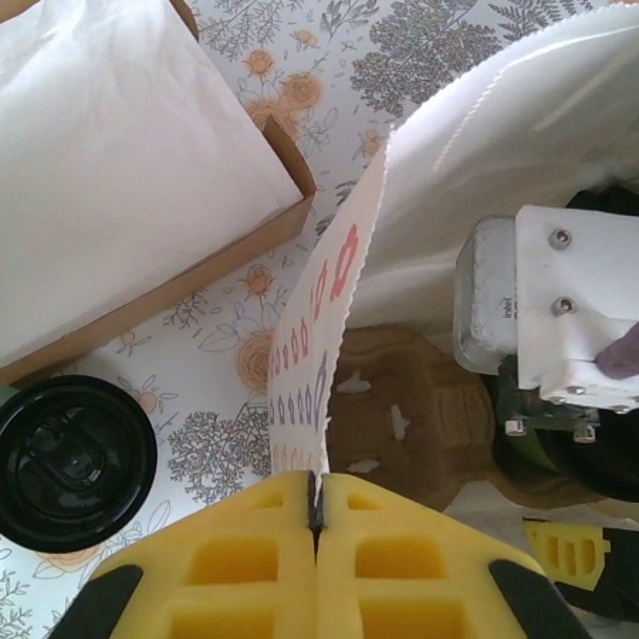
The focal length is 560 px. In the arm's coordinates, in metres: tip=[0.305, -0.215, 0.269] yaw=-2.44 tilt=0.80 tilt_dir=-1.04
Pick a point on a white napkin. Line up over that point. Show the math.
White napkin: pixel (67, 152)
Going straight down, the gripper lands at: (244, 494)
Offset right in the picture ≈ -0.111 m
Offset up in the picture ≈ 0.194 m
Picture right, in the arm's axes = (cos(yaw), sin(yaw)) = (cos(-2.44), sin(-2.44)) = (-0.764, -0.645)
Picture up, in the arm's axes = (-sin(yaw), cos(yaw)) = (0.645, -0.764)
Move = offset right × picture right + offset up × picture up = -0.111 × (-0.764, -0.645) + 0.194 × (0.645, -0.764) = (0.210, -0.077) m
Goal = tip + move = (0.305, -0.215) + (0.210, -0.077) = (0.515, -0.292) m
Length of the move = √(0.210² + (-0.077)²) = 0.224 m
Lined up before the move (within 0.02 m)? 0.224 ≥ 0.02, so no
